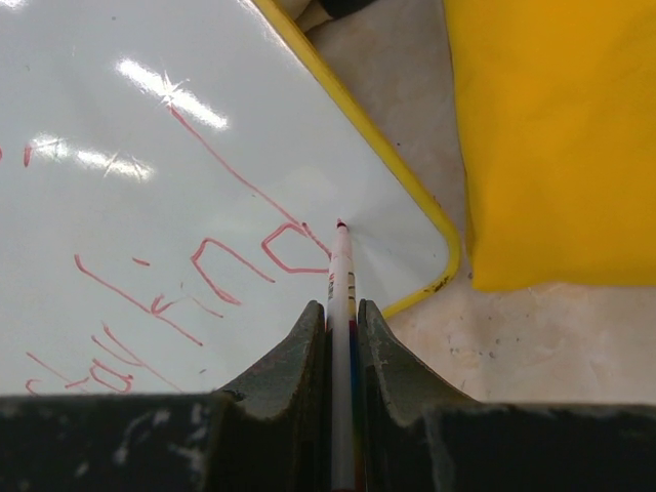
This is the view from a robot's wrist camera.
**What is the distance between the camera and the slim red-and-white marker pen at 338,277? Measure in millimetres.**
162

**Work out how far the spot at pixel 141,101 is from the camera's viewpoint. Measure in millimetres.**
184

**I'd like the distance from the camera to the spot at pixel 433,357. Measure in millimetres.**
241

